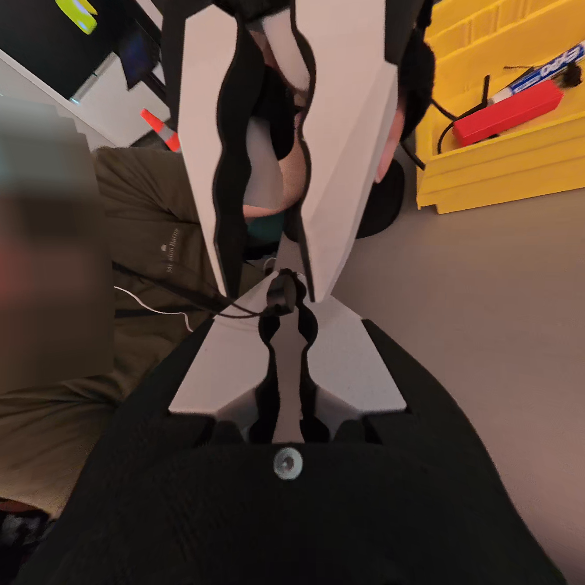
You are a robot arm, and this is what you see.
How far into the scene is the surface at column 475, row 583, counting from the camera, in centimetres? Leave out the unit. 3.7
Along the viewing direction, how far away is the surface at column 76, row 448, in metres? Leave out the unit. 0.261
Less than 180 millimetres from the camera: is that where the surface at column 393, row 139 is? Yes
